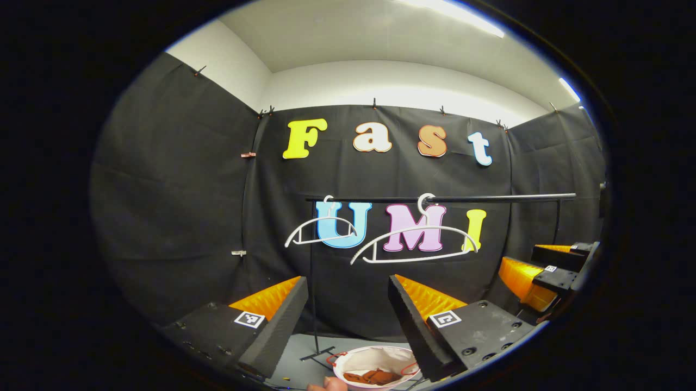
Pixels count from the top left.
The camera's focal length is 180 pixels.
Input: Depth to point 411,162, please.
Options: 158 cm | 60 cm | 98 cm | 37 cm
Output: 98 cm
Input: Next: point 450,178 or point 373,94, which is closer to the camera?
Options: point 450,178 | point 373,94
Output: point 450,178
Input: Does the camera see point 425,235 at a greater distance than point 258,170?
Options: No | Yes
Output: No
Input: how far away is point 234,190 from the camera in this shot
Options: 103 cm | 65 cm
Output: 103 cm
